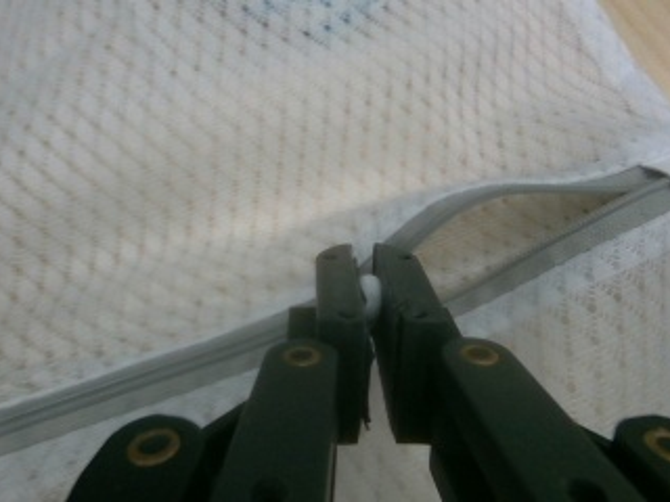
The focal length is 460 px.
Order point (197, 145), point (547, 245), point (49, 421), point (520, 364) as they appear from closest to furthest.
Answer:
point (520, 364), point (49, 421), point (547, 245), point (197, 145)

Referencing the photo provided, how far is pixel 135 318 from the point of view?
124 millimetres

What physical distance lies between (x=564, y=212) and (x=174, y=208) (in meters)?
0.116

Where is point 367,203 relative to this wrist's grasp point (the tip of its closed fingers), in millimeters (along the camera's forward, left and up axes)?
(19, -4, 20)

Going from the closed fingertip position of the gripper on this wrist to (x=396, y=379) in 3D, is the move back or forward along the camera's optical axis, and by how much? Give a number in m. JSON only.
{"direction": "back", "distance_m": 0.037}

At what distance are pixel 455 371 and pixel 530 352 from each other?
0.167ft

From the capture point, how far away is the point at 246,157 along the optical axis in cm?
13.6

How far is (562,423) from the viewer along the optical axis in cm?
5.6

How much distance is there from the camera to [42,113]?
0.134 metres

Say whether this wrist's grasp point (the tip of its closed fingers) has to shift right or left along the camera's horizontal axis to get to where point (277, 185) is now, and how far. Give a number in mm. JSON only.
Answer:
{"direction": "left", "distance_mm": 22}

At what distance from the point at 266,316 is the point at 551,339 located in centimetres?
6.9

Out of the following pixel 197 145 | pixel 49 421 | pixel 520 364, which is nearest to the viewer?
pixel 520 364

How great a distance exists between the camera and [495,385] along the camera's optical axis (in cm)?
6.3

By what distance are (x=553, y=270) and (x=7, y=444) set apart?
5.08 inches

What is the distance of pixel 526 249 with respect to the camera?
0.117 metres

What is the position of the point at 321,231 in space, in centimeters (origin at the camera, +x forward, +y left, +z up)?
(13.3, 0.4, 0.6)

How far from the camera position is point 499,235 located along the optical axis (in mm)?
124

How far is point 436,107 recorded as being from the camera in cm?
14.4

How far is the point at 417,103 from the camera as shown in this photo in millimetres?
144

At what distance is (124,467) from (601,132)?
0.507 ft

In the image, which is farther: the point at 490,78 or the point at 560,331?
the point at 490,78

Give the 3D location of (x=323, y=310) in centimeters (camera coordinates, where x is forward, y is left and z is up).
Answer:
(7.8, 0.2, -1.0)

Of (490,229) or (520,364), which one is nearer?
(520,364)

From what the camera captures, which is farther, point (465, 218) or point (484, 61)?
point (484, 61)

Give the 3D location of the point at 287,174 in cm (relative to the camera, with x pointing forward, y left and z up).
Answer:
(13.6, 1.4, 2.3)

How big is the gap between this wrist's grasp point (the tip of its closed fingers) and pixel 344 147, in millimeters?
46
